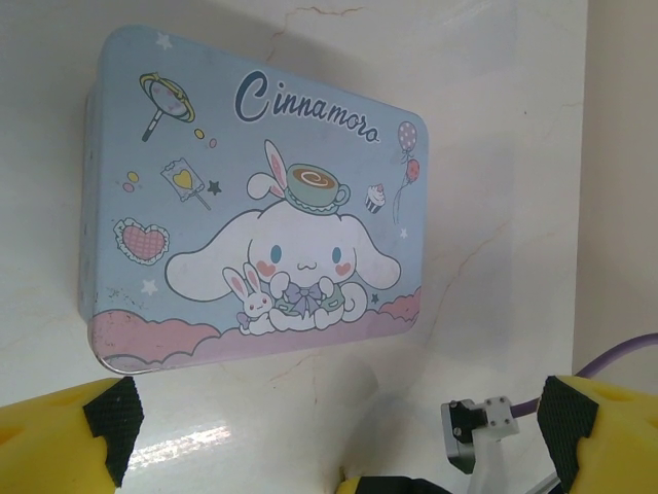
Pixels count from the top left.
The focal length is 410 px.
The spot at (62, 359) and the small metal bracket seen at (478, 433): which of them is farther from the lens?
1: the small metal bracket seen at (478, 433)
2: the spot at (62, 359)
1
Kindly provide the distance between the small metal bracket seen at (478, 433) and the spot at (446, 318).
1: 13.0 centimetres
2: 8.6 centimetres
1
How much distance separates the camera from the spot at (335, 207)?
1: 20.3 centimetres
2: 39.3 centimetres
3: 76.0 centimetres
1
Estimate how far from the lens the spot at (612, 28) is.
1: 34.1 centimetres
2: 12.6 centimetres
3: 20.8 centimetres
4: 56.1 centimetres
4
